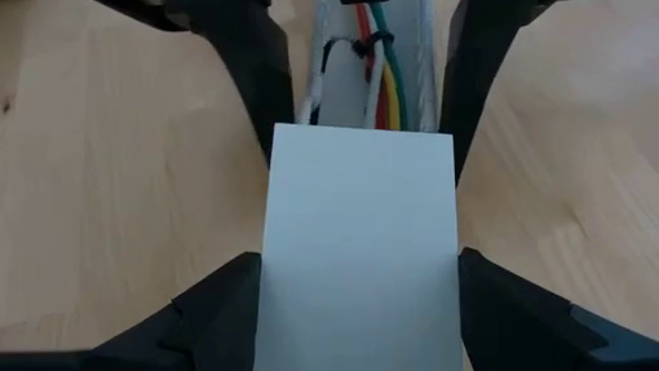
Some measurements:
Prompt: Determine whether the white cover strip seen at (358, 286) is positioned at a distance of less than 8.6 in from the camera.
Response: yep

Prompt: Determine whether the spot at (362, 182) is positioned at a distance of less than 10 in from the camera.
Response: yep

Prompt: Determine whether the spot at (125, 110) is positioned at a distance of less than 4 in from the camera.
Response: nope

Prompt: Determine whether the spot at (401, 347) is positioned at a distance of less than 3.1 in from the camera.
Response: nope

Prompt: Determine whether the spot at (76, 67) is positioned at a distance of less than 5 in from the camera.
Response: nope

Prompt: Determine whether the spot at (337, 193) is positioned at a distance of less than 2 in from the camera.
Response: nope

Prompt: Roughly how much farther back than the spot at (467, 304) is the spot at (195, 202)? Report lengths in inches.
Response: 4.2

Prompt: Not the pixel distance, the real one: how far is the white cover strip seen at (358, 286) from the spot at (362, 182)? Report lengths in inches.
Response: 1.2

